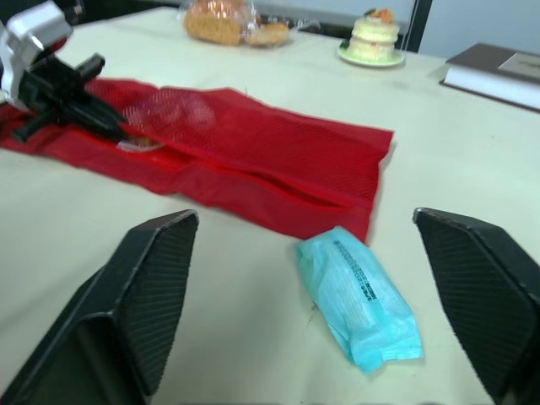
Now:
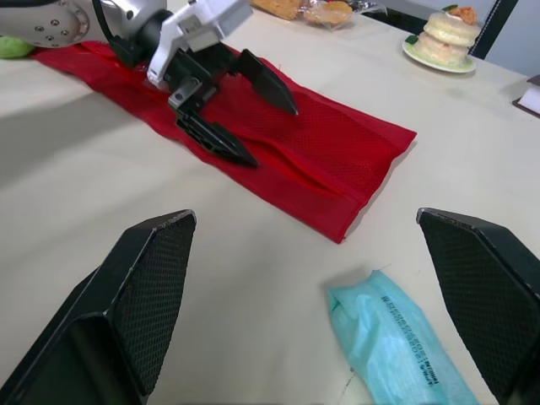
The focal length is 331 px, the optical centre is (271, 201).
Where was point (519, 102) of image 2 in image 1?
[445, 81]
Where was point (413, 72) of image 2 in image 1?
[350, 71]
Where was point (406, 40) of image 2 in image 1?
[340, 46]
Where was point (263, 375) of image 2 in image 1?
[237, 320]
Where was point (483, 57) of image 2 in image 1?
[417, 50]
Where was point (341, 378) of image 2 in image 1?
[303, 313]
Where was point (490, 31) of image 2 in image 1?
[417, 26]
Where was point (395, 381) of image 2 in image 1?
[343, 301]
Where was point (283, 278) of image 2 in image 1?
[248, 248]
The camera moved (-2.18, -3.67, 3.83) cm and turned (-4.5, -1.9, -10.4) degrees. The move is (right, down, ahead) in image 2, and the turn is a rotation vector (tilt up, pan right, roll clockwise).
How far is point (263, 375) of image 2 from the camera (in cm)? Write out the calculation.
Same point in image 1: (237, 320)
Lens distortion: small
With the camera's turn undone = (237, 320) rotated by (4.5, 1.9, 10.4) degrees = (231, 284)
Shift in y = 284 - 375 = -91 px
Pixels from centre = 284 - 201 = 83 px
Depth = (focal length · move down - pixels from centre · move ahead) / shift = (331 · (-3.67) - 83 · 3.83) / (-91) = (-1214.77 - 317.89) / (-91) = -1532.66 / (-91) = 16.8 cm
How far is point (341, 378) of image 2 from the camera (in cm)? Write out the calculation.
Same point in image 1: (303, 313)
Lens distortion: small
With the camera's turn undone = (303, 313) rotated by (4.5, 1.9, 10.4) degrees = (295, 290)
Shift in y = 290 - 378 = -88 px
Pixels from centre = 290 - 201 = 89 px
Depth = (focal length · move down - pixels from centre · move ahead) / shift = (331 · (-3.67) - 89 · 3.83) / (-88) = (-1214.77 - 340.87) / (-88) = -1555.64 / (-88) = 17.7 cm
